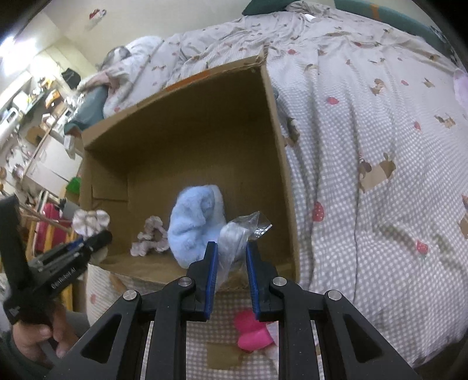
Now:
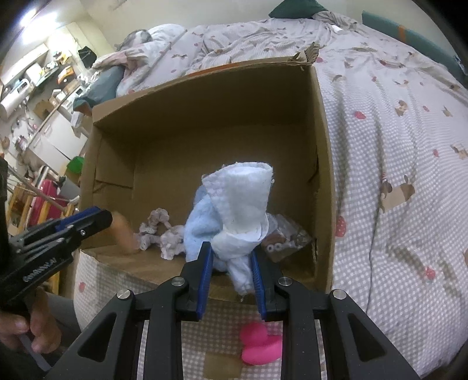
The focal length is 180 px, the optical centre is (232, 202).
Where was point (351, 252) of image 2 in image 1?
[334, 235]
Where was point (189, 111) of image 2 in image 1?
[166, 125]
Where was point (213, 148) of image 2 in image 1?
[194, 155]
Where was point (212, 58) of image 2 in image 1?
[190, 66]
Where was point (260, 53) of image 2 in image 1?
[235, 54]
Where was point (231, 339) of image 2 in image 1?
[228, 328]
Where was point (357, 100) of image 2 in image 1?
[329, 86]
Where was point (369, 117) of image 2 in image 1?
[343, 101]
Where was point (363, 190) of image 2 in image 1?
[341, 173]
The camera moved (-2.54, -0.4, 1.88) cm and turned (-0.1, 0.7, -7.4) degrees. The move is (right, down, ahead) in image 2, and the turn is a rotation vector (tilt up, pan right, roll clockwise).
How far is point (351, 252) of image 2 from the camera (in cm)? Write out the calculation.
In image 1: (334, 235)
Lens distortion: too large to triangulate
Depth ~ 17.0 cm
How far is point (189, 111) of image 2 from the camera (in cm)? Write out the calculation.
In image 1: (166, 125)
Lens distortion: too large to triangulate
Depth ~ 19.5 cm
